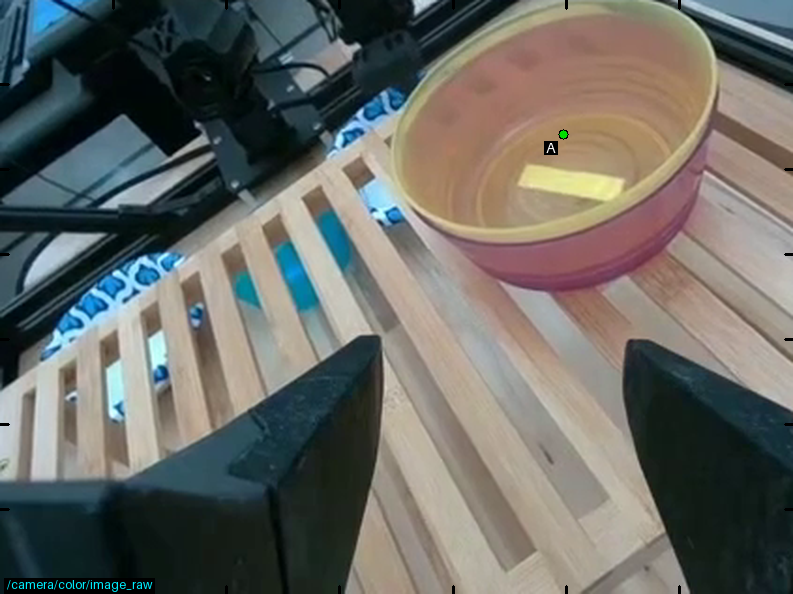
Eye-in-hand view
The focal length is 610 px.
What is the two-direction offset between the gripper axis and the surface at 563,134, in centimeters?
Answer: right: 3.7, then up: 1.4
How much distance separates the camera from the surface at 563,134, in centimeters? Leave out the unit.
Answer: 26.4
